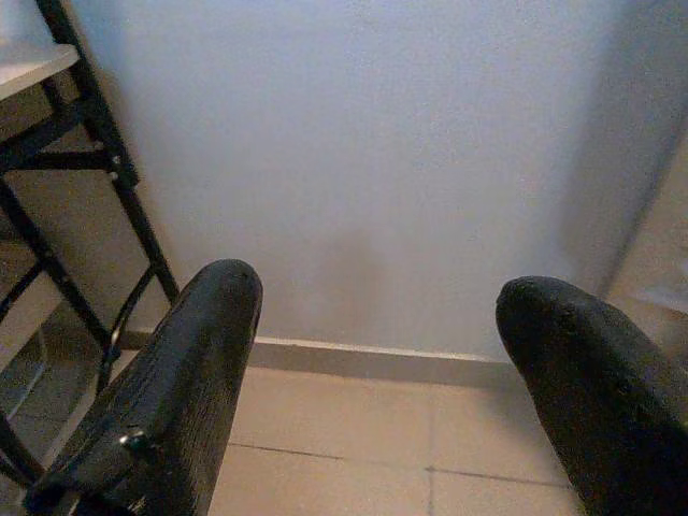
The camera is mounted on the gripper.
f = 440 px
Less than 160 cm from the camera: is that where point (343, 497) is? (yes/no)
Yes.
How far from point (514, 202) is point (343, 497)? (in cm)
About 57.9 cm.
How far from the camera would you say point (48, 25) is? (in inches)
About 20.4 in.
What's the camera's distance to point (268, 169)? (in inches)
About 25.3 in.
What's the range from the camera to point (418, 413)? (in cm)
About 86.4 cm.
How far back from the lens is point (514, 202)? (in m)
About 0.611 m.
